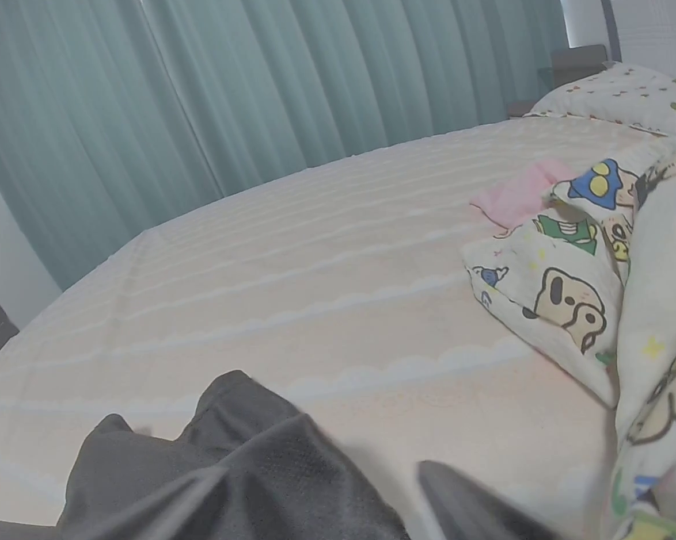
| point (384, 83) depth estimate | 117 centimeters |
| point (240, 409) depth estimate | 10 centimeters |
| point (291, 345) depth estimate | 20 centimeters |
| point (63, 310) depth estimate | 52 centimeters |
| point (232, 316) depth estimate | 25 centimeters |
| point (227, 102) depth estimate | 121 centimeters |
